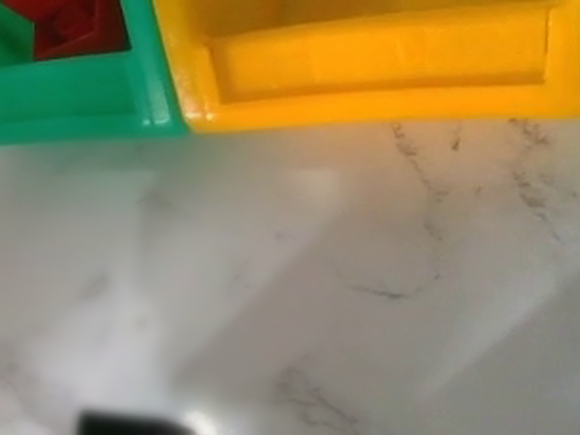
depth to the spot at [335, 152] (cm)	25.2
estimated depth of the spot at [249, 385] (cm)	23.0
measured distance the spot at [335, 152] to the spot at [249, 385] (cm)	8.1
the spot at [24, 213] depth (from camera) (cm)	29.6
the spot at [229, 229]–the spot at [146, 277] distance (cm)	3.4
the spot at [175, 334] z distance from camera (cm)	24.7
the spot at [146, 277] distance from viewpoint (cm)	26.1
